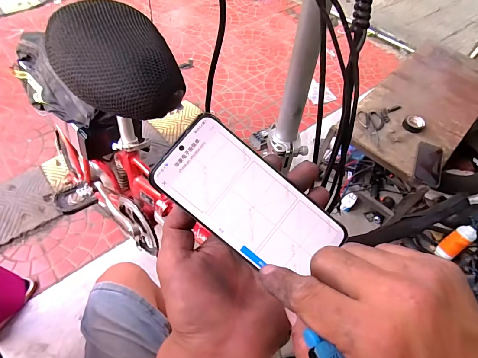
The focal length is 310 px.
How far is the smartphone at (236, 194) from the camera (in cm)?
25.2
